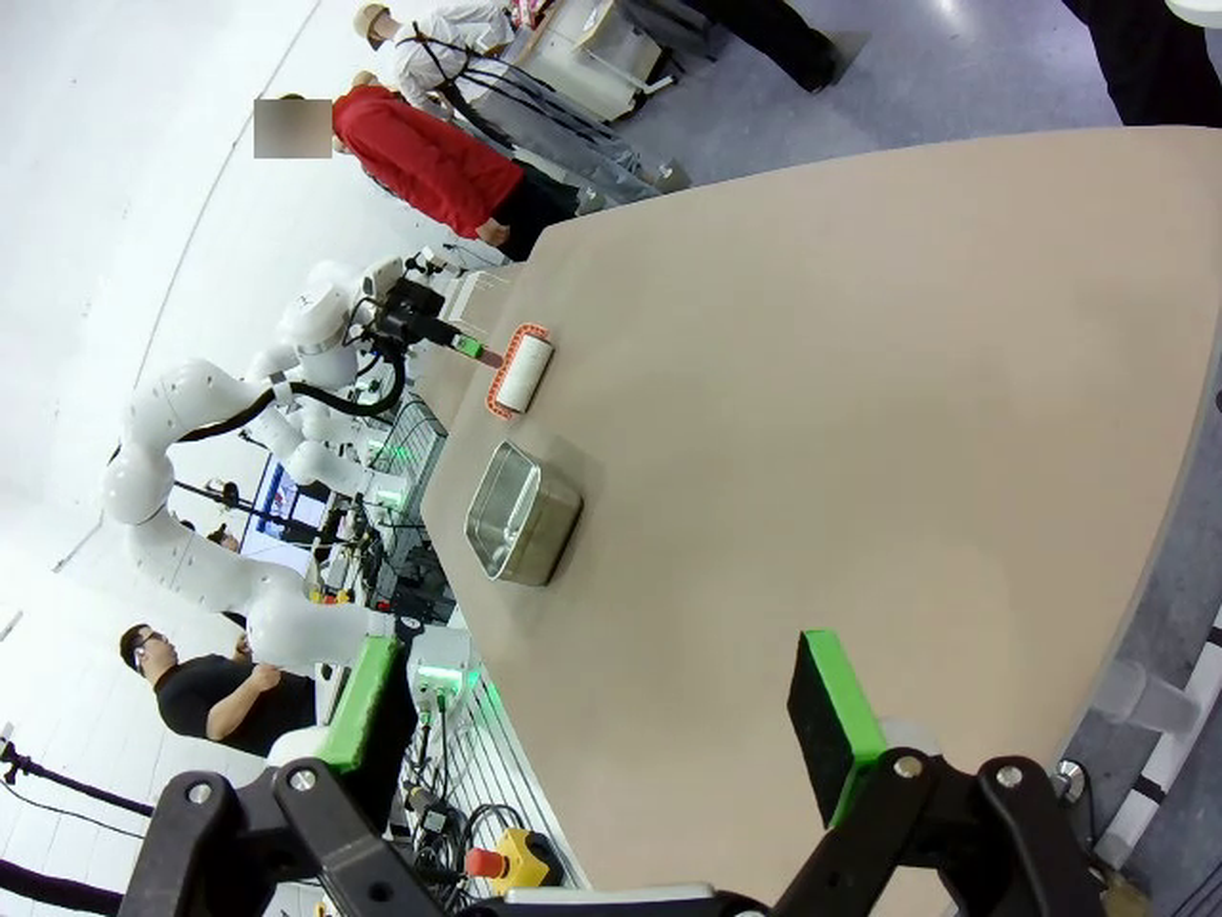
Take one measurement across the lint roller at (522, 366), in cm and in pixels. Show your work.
True size ~ 13.7 cm
Edges: (500, 417), (541, 326)
Size in pixels = sqrt((541 - 500)**2 + (417 - 326)**2) = 100 px
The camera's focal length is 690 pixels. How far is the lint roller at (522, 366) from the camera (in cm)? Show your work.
Depth = focal length * true size / size in pixels = 690 * 13.7 / 100 = 94.5 cm
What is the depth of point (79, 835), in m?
2.284
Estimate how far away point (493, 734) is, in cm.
101.7
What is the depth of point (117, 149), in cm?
342.3
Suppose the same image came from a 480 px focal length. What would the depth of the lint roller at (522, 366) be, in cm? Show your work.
Depth = focal length * true size / size in pixels = 480 * 13.7 / 100 = 65.8 cm
